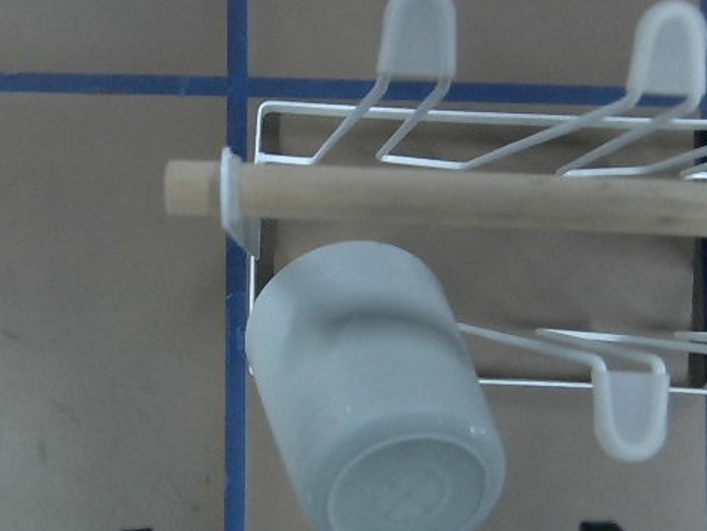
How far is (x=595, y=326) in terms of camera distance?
34.8cm

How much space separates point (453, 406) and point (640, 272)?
0.673 ft

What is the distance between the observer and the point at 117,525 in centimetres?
32.6

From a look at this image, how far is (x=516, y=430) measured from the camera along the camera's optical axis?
0.34 metres

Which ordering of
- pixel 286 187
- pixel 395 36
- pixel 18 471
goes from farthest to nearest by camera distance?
1. pixel 18 471
2. pixel 395 36
3. pixel 286 187

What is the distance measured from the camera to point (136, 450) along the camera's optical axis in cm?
32.8

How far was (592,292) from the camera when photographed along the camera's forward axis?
1.143ft

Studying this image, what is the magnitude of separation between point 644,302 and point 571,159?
0.260ft

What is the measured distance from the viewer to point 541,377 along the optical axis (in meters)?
0.34

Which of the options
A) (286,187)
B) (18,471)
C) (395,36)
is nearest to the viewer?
(286,187)

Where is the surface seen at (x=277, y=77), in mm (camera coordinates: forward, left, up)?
(342, 37, 92)

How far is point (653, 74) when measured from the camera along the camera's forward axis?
192mm

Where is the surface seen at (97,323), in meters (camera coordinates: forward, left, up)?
(0.330, 0.124, -0.028)

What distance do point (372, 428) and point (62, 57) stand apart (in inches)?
10.13

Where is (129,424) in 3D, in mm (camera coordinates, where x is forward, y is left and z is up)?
(329, 109, -77)

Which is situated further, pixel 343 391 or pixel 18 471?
pixel 18 471

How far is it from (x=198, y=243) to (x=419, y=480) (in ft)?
0.63

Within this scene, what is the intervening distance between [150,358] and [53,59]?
0.15 m

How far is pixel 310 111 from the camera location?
0.34 metres

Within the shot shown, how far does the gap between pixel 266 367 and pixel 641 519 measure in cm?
22.7

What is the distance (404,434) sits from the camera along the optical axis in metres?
0.18

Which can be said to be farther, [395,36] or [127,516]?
[127,516]

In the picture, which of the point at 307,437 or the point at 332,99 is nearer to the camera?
the point at 307,437
